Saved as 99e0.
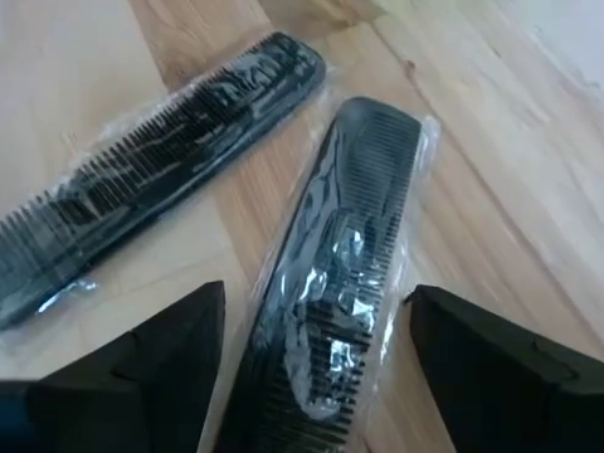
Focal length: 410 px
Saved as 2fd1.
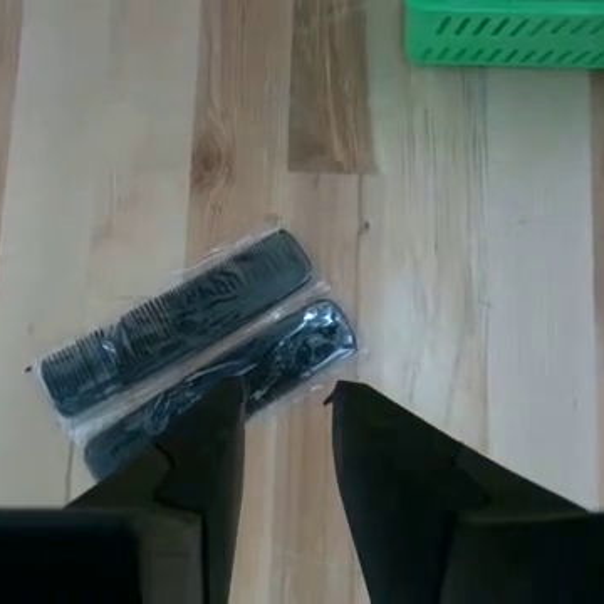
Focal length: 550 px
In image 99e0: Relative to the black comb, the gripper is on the right.
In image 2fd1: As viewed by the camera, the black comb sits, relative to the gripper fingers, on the left.
